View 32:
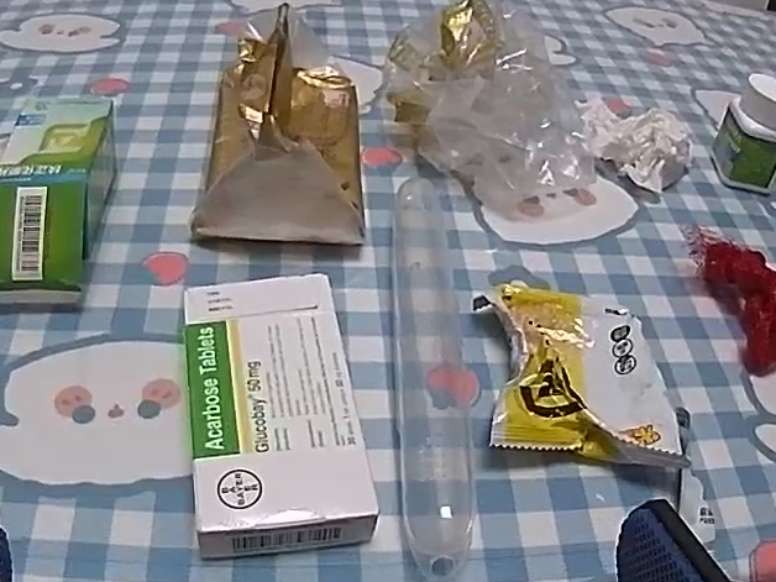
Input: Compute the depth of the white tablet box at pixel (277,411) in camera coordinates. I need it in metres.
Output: About 0.274 m.
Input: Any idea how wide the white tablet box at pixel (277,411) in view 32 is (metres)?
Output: About 0.060 m.
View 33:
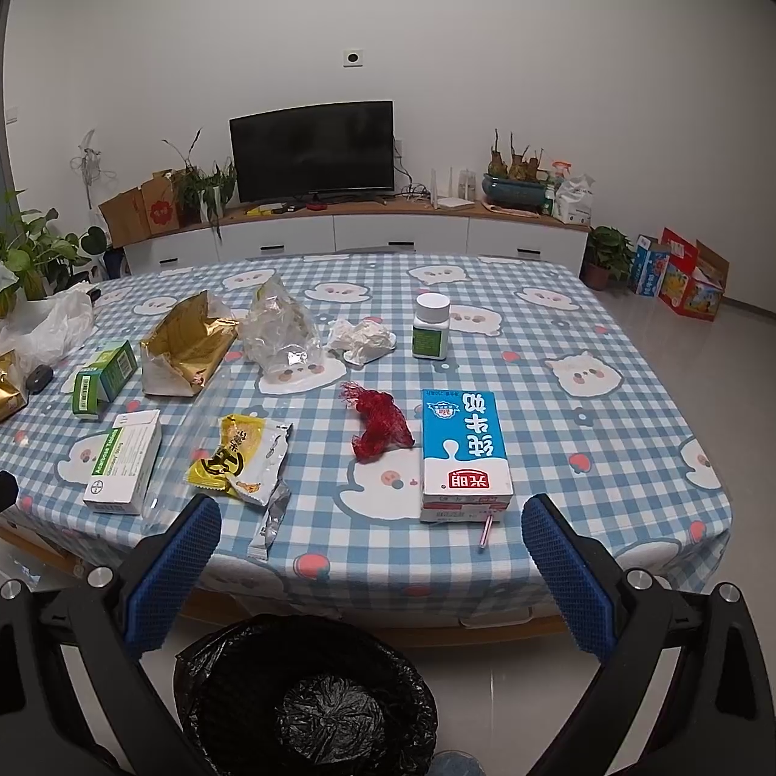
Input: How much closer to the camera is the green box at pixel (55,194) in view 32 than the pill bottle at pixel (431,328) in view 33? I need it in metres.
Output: 0.078 m.
